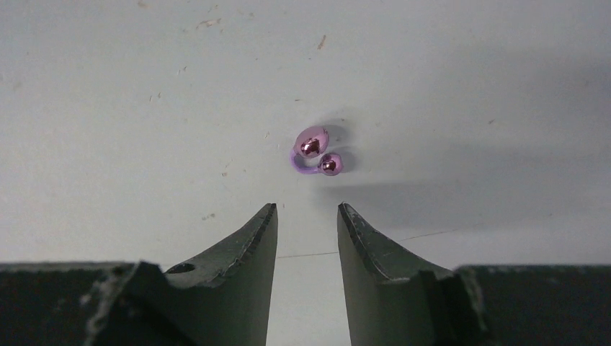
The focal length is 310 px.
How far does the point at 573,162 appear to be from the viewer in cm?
19.3

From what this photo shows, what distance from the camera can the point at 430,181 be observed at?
0.603 ft

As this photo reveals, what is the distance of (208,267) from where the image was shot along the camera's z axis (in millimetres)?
74

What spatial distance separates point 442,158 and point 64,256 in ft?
0.720

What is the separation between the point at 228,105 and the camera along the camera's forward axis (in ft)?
0.513

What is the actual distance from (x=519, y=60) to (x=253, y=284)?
182 millimetres

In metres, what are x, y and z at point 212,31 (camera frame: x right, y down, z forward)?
(-0.045, -0.068, 0.146)

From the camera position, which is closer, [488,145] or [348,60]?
[348,60]

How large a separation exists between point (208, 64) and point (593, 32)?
0.682 ft

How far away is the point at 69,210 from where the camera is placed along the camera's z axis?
162mm

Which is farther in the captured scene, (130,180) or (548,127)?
(548,127)

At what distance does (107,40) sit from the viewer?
0.463ft

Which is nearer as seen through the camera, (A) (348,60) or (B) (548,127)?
(A) (348,60)

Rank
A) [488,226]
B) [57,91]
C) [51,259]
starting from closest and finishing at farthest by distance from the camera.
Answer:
[57,91]
[51,259]
[488,226]

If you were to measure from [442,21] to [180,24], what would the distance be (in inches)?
5.10

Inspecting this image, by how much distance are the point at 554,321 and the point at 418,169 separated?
156mm

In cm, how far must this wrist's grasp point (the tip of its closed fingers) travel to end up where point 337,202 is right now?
3.5

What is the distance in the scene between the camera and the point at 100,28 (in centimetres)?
14.0

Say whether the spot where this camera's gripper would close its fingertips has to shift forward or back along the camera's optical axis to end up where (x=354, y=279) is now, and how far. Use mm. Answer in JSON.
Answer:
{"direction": "back", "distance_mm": 59}

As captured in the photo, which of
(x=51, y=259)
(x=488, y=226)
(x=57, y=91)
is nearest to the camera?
(x=57, y=91)

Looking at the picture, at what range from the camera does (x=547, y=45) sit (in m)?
0.169

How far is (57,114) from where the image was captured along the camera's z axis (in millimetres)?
148

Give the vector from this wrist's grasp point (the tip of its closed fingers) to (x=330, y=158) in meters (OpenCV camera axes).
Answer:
(0.012, -0.026, 0.015)

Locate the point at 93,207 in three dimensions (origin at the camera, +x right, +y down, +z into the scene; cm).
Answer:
(-11.4, 1.7, 16.3)

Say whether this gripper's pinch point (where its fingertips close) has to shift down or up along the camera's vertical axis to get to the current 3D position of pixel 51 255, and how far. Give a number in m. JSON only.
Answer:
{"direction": "down", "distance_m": 0.027}

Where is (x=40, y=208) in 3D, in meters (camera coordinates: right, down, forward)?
(-0.139, 0.018, 0.160)

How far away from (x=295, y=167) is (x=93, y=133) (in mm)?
103
